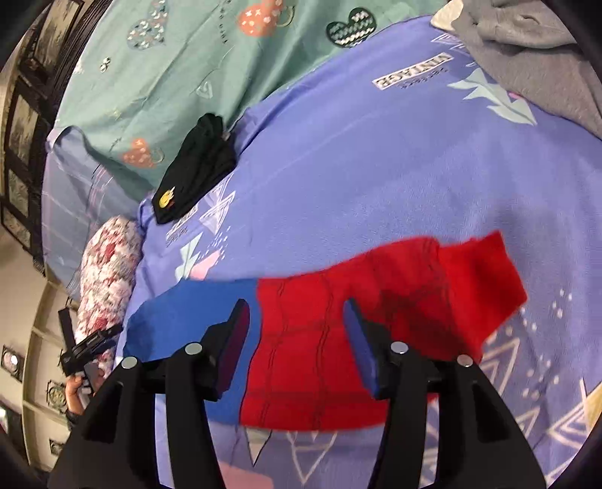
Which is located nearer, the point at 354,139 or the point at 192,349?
the point at 192,349

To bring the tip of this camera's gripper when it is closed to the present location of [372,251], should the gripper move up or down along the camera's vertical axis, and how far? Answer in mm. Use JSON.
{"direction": "up", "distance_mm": 32}

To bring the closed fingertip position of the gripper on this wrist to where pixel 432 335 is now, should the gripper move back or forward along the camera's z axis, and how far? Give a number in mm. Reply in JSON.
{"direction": "back", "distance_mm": 25}

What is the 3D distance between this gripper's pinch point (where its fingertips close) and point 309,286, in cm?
7.9

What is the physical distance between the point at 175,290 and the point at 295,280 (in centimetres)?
26.6

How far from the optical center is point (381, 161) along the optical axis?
24.6 cm

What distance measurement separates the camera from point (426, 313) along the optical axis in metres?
0.111

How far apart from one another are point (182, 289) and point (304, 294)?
256 mm

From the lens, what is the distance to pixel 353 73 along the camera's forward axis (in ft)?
1.169

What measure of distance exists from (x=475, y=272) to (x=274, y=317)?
17.5 centimetres

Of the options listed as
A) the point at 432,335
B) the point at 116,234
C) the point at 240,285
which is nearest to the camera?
the point at 432,335

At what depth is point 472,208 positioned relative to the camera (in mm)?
153

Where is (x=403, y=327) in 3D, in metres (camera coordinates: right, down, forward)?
(0.062, 0.048, 0.121)

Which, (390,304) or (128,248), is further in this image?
(128,248)

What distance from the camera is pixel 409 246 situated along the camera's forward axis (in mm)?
139

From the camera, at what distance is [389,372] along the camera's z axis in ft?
0.219

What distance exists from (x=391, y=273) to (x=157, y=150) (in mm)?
784

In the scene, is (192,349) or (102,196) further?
(102,196)

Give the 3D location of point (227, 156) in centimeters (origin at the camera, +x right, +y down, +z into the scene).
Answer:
(-15.1, -19.0, 45.4)

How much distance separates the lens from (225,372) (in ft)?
0.243

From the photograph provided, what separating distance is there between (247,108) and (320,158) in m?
0.358

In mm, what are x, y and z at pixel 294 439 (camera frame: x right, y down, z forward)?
(-3, 152, 135)

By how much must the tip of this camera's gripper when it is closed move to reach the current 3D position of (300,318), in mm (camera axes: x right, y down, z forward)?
(1, 26, 64)

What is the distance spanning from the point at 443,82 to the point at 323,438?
463 millimetres

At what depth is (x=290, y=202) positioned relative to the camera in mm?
313

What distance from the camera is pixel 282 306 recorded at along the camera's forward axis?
0.217m

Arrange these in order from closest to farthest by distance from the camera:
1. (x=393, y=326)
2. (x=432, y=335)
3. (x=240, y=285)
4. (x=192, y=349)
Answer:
(x=192, y=349), (x=432, y=335), (x=393, y=326), (x=240, y=285)
